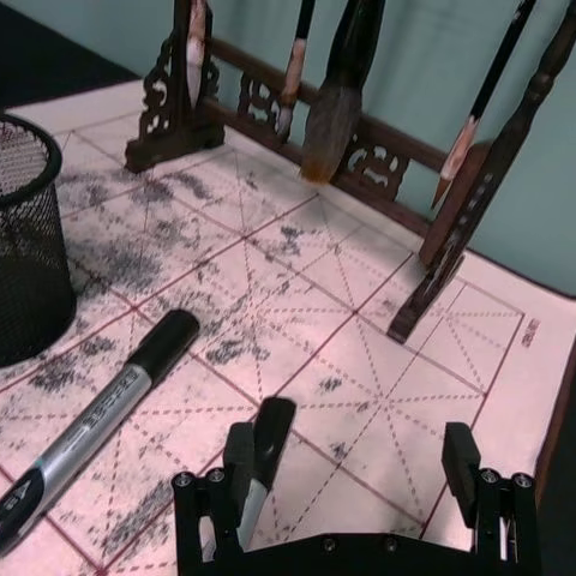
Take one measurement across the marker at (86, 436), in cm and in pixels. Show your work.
Physical size ~ 1.6 cm
Endpoints: (72, 423), (98, 447)
Apparent size = sqrt((98 - 72)**2 + (447 - 423)**2) = 35 px
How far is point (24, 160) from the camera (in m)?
0.234
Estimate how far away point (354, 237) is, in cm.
38.4
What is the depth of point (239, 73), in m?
0.461
